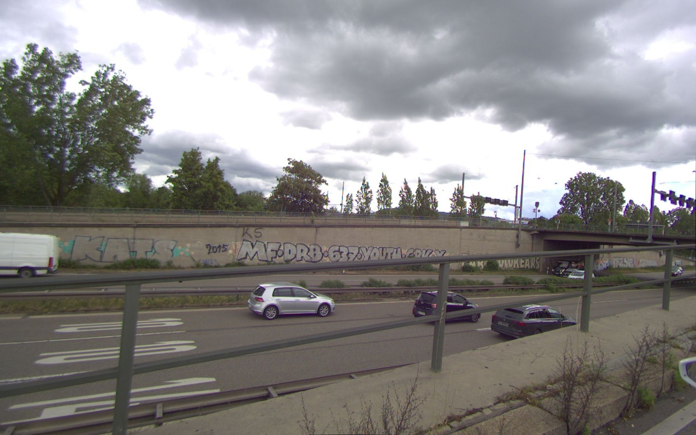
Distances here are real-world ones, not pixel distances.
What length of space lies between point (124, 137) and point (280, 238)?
1981 centimetres

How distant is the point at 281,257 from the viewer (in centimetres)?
3511

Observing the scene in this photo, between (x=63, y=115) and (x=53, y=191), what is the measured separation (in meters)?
10.3

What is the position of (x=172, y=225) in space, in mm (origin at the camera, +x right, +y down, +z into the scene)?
(-15069, 408, 30127)

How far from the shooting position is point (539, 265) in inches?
2319

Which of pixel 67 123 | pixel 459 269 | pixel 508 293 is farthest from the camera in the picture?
pixel 459 269

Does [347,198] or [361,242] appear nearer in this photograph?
[361,242]

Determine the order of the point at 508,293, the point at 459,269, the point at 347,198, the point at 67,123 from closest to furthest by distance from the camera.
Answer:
the point at 508,293 → the point at 67,123 → the point at 459,269 → the point at 347,198

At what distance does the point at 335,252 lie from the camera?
38.4 metres

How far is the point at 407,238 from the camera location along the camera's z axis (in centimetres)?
4379

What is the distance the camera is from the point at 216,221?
31.8 m

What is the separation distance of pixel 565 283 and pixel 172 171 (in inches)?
1675

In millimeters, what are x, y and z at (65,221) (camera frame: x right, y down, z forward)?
(-21063, 104, 26393)

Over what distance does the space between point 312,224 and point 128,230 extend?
634 inches

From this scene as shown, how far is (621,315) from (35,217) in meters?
45.0

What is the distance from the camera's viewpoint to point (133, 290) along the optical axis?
16303mm

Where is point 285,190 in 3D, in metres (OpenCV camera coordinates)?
(-7.94, -3.47, 43.59)

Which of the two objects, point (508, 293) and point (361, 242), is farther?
point (361, 242)

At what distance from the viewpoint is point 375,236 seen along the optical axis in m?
41.1

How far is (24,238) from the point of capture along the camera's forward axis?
21.4 m

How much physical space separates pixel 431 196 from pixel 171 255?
4301 centimetres

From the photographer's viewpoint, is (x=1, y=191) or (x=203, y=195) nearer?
(x=203, y=195)

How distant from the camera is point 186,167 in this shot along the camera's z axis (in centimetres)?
3964
